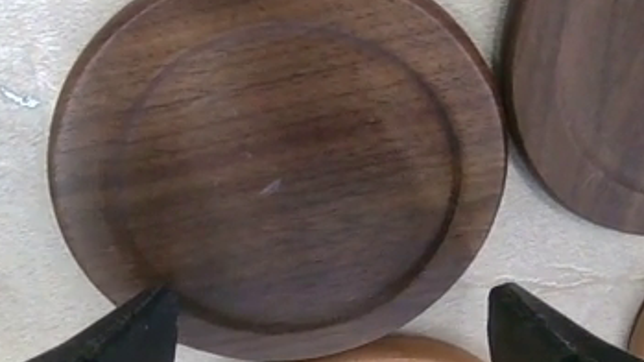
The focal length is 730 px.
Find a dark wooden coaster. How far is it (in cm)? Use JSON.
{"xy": [279, 146], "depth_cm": 13.9}
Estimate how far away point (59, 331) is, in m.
0.163
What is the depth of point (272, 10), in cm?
12.4
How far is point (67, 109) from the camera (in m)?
0.130
